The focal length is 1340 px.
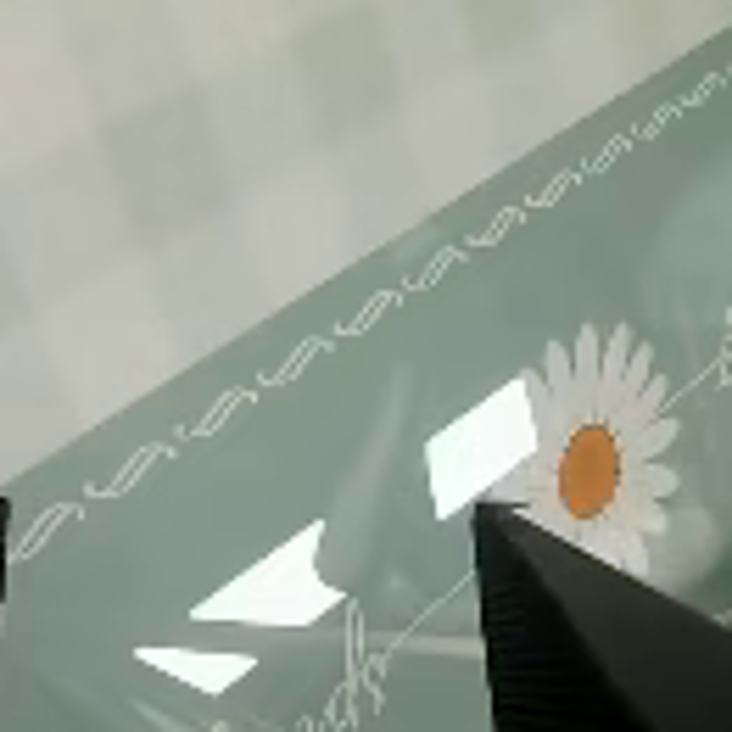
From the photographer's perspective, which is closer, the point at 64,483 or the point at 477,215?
the point at 64,483

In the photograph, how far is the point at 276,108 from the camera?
0.41 meters

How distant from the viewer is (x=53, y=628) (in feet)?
1.25

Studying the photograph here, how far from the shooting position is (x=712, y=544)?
2.011ft

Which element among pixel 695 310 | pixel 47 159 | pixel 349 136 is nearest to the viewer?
pixel 47 159

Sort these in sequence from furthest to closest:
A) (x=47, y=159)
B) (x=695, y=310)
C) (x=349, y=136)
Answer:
(x=695, y=310)
(x=349, y=136)
(x=47, y=159)

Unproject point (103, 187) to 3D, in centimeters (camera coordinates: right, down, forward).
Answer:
(-7.4, -5.1, 37.5)

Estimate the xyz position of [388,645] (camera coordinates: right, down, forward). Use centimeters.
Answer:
(0.8, 9.8, 47.6)

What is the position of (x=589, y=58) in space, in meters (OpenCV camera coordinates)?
(0.085, -0.117, 0.517)

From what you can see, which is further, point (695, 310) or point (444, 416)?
point (695, 310)

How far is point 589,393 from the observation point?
54.0cm

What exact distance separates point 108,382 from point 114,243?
4.0 centimetres

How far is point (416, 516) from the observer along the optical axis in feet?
1.57

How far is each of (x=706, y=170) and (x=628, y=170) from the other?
0.180ft

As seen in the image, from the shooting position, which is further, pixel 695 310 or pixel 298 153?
pixel 695 310

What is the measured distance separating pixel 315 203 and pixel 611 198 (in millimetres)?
155

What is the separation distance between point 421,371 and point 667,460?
15.8 centimetres

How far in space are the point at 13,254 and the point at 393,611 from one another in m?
0.20

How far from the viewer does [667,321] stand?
1.875 feet

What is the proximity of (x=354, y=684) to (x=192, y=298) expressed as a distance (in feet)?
0.50

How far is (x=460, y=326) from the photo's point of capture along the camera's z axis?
48.4 cm

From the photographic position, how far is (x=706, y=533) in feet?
2.00

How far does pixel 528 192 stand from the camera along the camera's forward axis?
501mm
